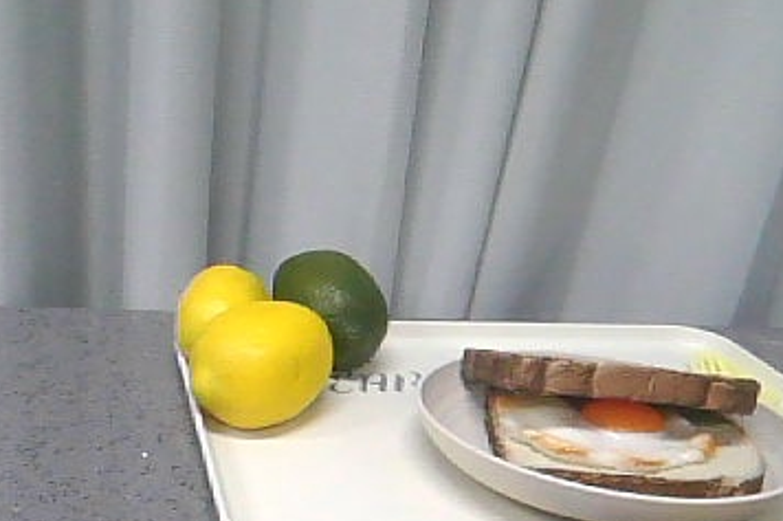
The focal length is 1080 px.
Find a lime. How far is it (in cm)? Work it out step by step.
Location: (339, 297)
Edge pixels: (298, 255), (375, 351)
Size in the image = √((375 − 298)² + (351 − 255)²) = 123 px
Actual size ≈ 7.3 cm
Distance = focal length × actual size ÷ size in the image = 1080 × 7.3 ÷ 123 = 64.1 cm
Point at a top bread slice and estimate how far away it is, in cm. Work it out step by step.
Location: (605, 379)
Edge pixels: (460, 366), (757, 395)
Size in the image = √((757 − 460)² + (395 − 366)²) = 298 px
Actual size ≈ 14.9 cm
Distance = focal length × actual size ÷ size in the image = 1080 × 14.9 ÷ 298 = 54.0 cm
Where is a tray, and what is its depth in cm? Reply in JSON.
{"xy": [324, 495], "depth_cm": 50.6}
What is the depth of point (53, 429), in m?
0.54
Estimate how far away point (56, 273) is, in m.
0.72
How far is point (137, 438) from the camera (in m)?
0.54
